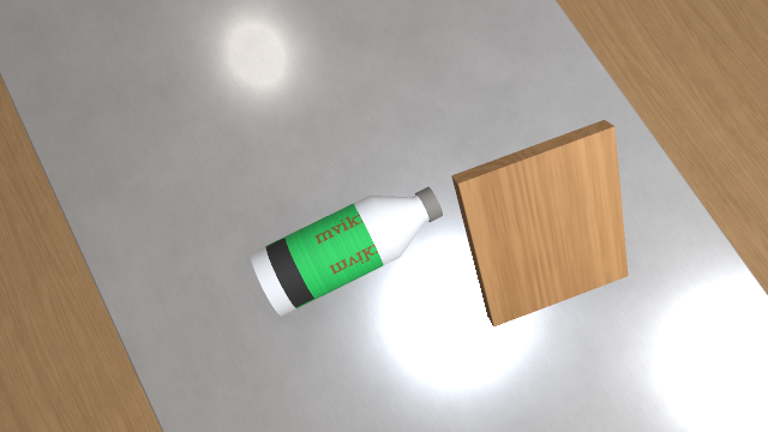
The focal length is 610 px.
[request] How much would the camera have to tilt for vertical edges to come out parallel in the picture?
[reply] ~77°
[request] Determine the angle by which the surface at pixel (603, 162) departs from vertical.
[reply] ~46°
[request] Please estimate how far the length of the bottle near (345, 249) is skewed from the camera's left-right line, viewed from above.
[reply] ~26°
